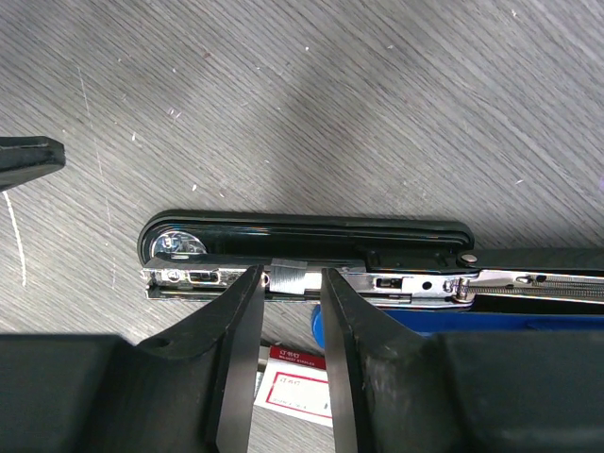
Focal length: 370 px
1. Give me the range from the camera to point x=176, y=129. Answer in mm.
164 mm
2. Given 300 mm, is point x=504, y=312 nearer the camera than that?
yes
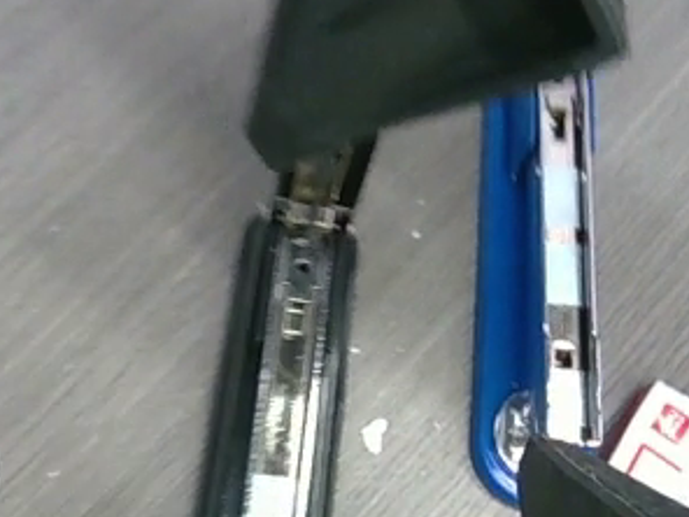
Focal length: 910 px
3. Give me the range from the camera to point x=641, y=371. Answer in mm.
299 mm
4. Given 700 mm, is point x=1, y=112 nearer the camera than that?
yes
